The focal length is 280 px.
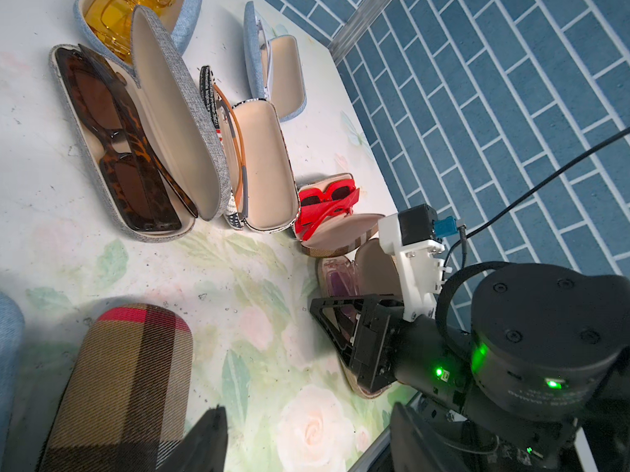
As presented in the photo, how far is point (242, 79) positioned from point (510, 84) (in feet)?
1.57

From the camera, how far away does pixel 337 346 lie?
28.5 cm

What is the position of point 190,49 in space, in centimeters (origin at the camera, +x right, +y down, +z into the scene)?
(-15.0, -20.9, 34.3)

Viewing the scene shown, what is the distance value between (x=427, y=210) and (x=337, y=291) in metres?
0.14

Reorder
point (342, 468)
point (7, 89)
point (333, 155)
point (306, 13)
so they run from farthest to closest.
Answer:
1. point (306, 13)
2. point (333, 155)
3. point (342, 468)
4. point (7, 89)

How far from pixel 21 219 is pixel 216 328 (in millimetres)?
141

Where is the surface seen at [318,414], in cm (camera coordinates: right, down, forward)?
(0.3, 16.2, 26.3)

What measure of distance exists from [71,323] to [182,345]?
0.221 ft

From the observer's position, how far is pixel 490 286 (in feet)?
0.51

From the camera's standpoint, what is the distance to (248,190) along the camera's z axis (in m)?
0.28

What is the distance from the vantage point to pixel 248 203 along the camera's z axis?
0.876 ft

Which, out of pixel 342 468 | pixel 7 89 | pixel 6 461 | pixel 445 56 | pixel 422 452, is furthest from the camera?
pixel 445 56

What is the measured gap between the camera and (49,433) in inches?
5.54

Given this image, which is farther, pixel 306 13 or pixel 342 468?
pixel 306 13

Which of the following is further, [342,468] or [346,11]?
[346,11]

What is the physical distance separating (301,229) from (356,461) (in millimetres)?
233

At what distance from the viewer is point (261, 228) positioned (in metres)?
0.27

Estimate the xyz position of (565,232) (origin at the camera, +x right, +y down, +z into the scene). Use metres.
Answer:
(0.431, -0.005, 0.490)

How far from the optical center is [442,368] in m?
0.20

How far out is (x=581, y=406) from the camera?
12.9cm

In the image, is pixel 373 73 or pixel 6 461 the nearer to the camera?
pixel 6 461

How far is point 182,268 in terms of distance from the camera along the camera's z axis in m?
0.23

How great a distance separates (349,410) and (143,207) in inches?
10.55
